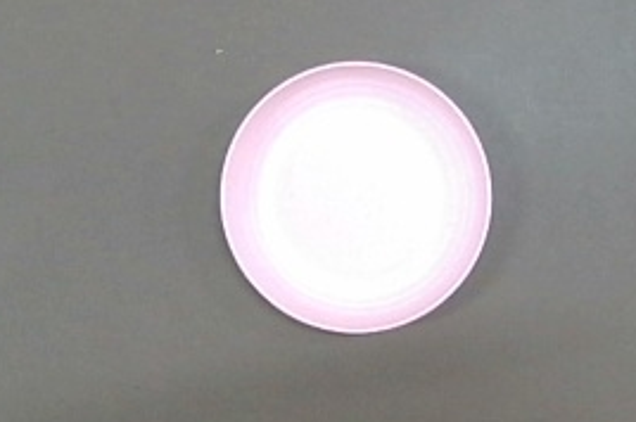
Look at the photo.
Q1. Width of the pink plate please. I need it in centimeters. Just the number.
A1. 19.5

